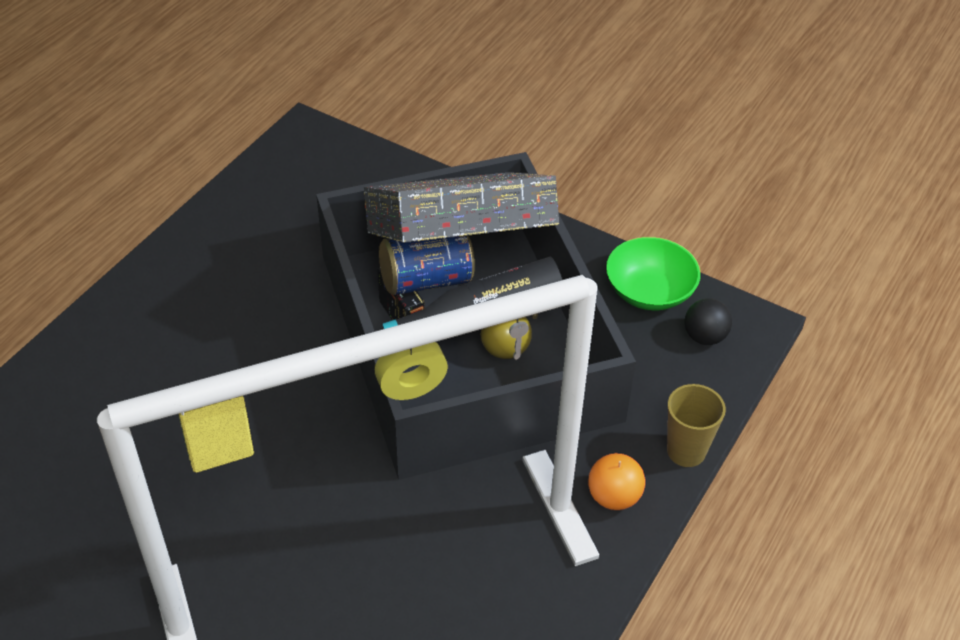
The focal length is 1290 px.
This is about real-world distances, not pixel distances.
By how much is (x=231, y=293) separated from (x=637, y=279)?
0.564 meters

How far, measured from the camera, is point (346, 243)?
1806 mm

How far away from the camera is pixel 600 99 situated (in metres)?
3.473

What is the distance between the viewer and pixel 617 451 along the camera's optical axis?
5.283 ft

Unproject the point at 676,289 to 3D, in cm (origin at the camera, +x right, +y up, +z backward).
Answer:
(27.3, 4.2, -178.9)

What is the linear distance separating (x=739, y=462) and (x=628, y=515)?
3.917 feet

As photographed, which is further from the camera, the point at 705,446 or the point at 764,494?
the point at 764,494

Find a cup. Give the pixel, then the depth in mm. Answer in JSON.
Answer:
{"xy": [694, 413], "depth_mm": 1595}

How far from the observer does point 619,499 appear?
59.60 inches

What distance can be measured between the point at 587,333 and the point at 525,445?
1.136ft

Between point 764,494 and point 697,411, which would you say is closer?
point 697,411

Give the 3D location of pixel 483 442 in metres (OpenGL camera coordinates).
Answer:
(0.004, -0.150, -1.575)

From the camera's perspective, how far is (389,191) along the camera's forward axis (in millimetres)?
1593

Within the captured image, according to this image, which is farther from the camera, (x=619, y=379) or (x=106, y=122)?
(x=106, y=122)

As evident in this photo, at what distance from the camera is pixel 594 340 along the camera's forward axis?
1652 millimetres

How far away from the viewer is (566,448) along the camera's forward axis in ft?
4.723

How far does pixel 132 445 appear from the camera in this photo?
117.2 centimetres

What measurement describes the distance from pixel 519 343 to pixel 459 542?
1.123 ft

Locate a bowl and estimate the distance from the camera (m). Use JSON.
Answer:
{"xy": [653, 273], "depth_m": 1.811}
